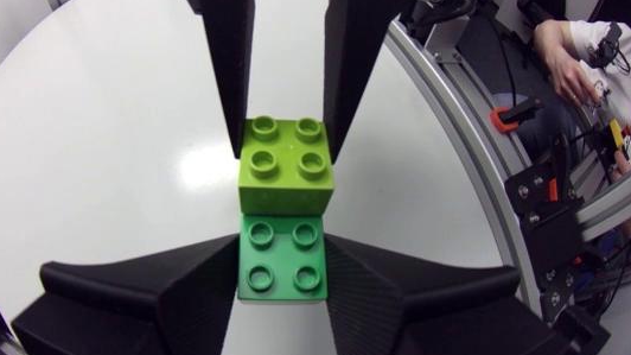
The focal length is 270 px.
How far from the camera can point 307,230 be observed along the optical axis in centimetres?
9.9

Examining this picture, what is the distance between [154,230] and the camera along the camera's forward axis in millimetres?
193

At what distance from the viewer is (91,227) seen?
18.1 cm

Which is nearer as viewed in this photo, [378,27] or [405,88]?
[378,27]

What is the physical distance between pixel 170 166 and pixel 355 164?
0.560 feet

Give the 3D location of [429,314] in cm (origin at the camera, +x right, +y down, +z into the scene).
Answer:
(2.0, 2.3, 3.8)

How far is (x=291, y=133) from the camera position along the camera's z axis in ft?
0.32

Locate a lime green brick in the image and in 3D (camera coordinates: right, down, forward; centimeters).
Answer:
(285, 163), at (-1.0, -0.5, 9.1)

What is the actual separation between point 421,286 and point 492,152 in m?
0.26

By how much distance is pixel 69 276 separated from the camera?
29 millimetres

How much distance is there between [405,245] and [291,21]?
1.051 ft

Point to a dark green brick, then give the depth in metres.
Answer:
[285,259], 0.091 metres

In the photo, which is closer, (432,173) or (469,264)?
(469,264)

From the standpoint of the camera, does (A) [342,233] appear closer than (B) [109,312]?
No

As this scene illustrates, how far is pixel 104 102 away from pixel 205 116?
14.2 cm

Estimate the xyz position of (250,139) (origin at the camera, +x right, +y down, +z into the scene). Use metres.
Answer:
(-0.023, -0.013, 0.093)

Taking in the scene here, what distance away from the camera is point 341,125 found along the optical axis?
0.305ft

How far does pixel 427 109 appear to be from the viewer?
0.30 m

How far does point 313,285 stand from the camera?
3.35 inches
